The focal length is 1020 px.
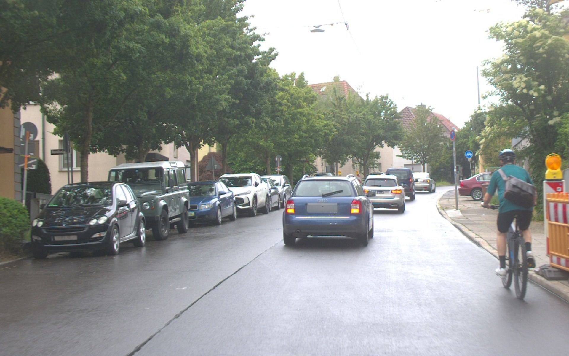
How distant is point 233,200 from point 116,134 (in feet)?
14.2

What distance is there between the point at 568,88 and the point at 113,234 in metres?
14.5

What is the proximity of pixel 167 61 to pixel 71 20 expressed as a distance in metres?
7.22

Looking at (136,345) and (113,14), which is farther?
(113,14)

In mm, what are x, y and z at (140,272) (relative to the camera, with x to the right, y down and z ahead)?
(-2281, 1559, 16284)

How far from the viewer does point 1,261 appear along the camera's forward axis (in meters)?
19.4

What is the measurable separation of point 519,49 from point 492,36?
106 centimetres

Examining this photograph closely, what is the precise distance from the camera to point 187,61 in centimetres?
2853

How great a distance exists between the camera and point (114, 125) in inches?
1133

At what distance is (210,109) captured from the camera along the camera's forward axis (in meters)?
35.4

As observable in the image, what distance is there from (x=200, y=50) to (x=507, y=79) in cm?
856

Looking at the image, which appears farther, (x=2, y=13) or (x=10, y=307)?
(x=2, y=13)

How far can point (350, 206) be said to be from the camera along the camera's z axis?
63.8ft

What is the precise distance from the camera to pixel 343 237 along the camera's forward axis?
2012 cm

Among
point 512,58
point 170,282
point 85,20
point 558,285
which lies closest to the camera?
point 558,285

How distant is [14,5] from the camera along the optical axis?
18.5m

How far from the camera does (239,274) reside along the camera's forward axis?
1506 cm

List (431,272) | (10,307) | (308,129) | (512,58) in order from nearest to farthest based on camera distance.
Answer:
(10,307) < (431,272) < (512,58) < (308,129)

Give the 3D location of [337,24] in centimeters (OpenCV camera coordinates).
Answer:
(201, -551, 3763)

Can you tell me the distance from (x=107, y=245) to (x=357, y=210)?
16.1 ft

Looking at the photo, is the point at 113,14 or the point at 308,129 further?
the point at 308,129

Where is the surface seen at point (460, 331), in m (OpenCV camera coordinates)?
(1.71, 1.50, 9.78)

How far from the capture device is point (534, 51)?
27720 mm
